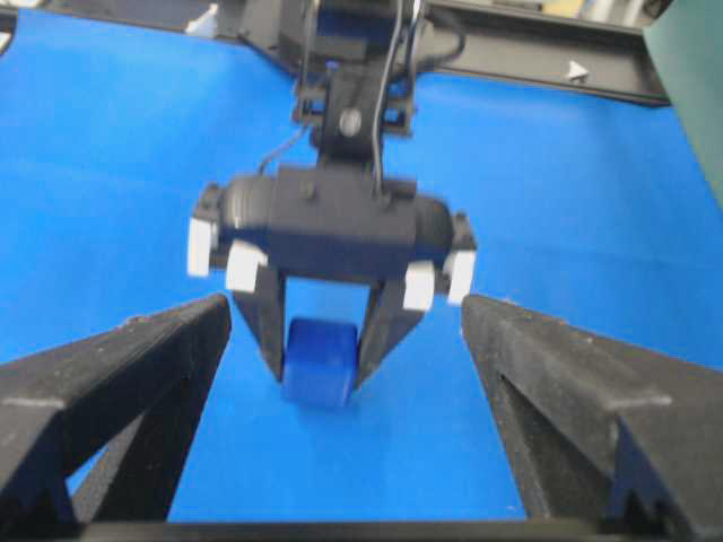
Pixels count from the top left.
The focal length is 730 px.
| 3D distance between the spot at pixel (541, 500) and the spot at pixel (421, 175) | 532 millimeters |
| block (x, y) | (319, 361) |
